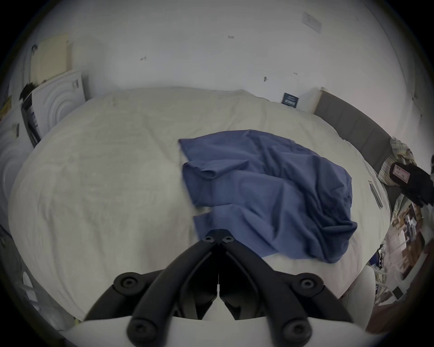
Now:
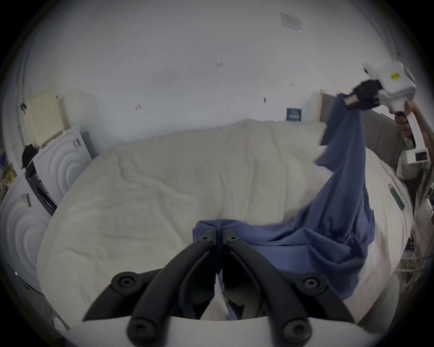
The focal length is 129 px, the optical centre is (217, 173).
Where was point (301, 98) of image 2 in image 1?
[301, 89]
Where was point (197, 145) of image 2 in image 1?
[190, 96]
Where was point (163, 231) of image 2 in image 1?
[138, 140]
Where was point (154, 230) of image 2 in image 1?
[131, 139]
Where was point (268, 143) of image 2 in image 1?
[257, 108]
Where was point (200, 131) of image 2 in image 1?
[196, 89]
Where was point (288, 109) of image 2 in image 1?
[286, 94]
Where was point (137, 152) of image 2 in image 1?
[132, 95]
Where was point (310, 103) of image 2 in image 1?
[308, 96]
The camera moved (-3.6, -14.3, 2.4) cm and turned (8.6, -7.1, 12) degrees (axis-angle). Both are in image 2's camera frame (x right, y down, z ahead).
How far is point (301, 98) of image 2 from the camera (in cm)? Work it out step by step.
In image 1: (301, 89)
Lens distortion: too large to triangulate
Estimated depth ≈ 86.6 cm
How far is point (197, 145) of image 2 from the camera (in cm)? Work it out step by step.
In image 1: (190, 96)
Lens distortion: too large to triangulate
Estimated depth ≈ 63.6 cm
